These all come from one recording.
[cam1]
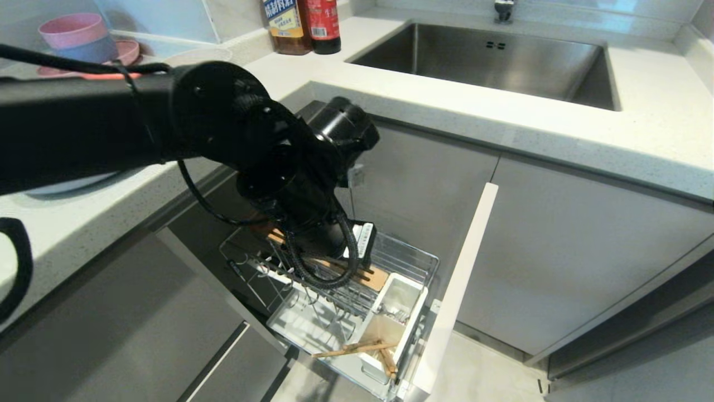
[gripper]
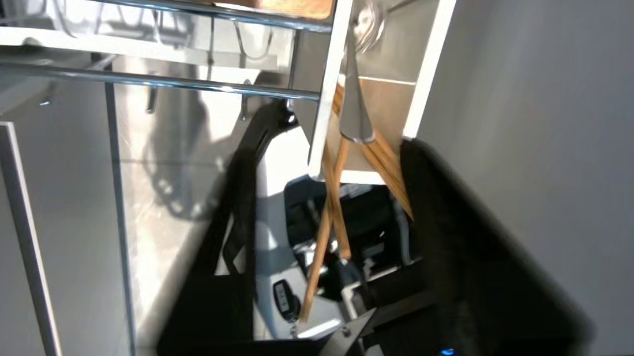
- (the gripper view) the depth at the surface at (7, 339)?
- 391 mm.
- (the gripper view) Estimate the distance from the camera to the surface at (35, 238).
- 435 mm.
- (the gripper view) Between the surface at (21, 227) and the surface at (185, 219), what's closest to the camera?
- The surface at (21, 227).
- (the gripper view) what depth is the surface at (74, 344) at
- 562 mm.
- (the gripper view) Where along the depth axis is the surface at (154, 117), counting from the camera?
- 860 mm.
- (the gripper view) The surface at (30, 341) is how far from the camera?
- 432 mm.
